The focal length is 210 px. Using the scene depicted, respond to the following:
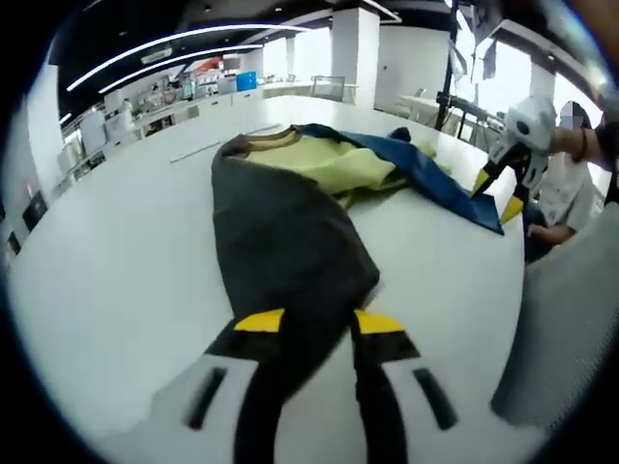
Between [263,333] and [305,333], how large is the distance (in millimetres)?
35

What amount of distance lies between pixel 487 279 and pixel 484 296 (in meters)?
0.023

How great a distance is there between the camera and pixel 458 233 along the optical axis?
190mm

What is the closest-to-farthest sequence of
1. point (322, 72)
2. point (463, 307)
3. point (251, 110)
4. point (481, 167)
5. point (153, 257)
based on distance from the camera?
point (463, 307)
point (153, 257)
point (481, 167)
point (251, 110)
point (322, 72)

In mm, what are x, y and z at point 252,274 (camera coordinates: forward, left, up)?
(143, 47, -32)

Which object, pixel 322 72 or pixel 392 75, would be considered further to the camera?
pixel 322 72

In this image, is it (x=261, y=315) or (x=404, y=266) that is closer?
(x=261, y=315)

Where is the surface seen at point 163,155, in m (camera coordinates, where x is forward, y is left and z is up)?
(0.386, 0.387, 0.188)

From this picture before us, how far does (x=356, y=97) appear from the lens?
141.20 inches

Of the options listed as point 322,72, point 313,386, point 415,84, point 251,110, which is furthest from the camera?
point 322,72

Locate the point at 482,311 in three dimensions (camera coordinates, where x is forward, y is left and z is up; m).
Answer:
(0.122, -0.139, -0.069)

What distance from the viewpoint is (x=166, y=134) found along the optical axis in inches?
22.27

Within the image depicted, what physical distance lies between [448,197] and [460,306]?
0.149 m

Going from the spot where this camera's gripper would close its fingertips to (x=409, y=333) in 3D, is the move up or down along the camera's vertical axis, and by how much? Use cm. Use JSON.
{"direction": "down", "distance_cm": 2.1}

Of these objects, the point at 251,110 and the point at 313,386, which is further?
the point at 251,110

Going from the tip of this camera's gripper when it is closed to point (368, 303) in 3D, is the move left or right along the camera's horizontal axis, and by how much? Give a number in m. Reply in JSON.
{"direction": "right", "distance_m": 0.039}

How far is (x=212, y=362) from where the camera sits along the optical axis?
0.202 feet

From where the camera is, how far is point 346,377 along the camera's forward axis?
9.9cm

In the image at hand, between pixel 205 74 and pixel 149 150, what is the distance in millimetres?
5619

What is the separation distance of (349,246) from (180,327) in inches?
5.76

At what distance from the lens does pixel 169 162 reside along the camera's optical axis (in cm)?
34.0

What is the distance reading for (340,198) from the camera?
0.220m

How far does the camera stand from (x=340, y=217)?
0.176 metres

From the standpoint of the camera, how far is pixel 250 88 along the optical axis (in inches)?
78.55

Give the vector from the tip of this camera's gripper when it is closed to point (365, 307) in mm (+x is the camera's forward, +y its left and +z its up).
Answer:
(11, -36, -5)

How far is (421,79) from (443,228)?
496.6cm

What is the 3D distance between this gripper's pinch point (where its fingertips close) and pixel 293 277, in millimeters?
27
